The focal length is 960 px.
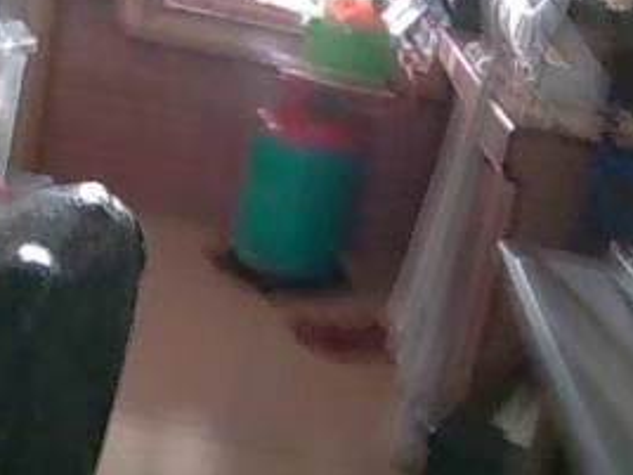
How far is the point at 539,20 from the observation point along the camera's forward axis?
1.30m

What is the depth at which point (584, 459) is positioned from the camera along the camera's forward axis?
1.168 ft

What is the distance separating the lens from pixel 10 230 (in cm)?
8.0

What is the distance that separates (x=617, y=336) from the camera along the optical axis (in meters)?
0.47
